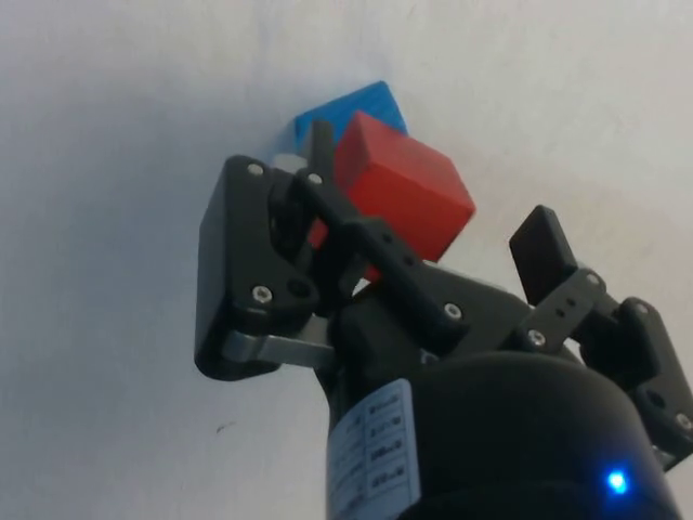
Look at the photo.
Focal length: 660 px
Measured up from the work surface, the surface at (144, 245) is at 0.0 cm.
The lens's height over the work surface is 31.6 cm.
